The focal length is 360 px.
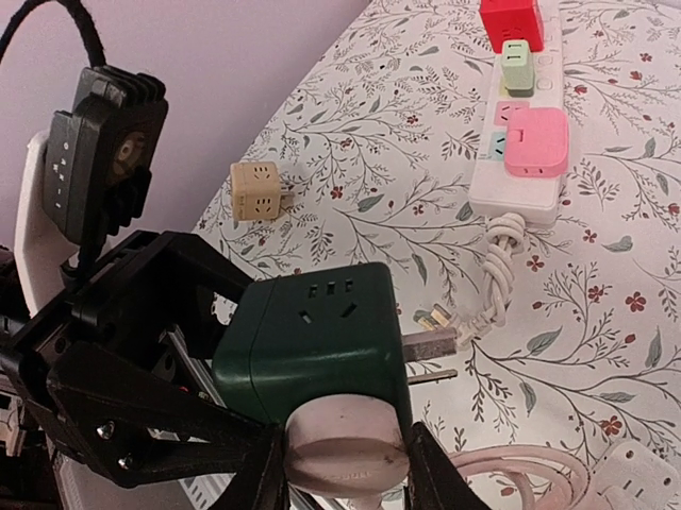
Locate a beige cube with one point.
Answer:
(255,190)

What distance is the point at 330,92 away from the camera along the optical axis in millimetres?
518

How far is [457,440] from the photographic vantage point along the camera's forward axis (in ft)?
0.821

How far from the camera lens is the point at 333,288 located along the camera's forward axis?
125mm

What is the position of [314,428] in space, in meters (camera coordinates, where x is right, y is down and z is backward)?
(-0.007, 0.045, -0.086)

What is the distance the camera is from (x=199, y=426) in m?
0.094

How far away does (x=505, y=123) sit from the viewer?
304 mm

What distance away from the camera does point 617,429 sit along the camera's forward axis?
18.9 centimetres

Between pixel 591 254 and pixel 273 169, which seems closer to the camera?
pixel 591 254

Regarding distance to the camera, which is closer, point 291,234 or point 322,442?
point 322,442

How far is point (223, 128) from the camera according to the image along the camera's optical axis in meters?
0.582

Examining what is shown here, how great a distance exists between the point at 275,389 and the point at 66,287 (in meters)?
0.094

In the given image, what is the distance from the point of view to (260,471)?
67mm

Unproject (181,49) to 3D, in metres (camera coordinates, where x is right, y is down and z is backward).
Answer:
(-0.252, -0.321, -0.471)

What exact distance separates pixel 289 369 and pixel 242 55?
601 mm

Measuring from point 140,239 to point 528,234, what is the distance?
0.947 ft

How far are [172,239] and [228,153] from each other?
501 millimetres

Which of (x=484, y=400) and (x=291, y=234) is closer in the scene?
(x=484, y=400)

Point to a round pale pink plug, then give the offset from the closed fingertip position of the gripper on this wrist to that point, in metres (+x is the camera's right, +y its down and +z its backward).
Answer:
(345, 452), offset (0.000, -0.003, 0.012)
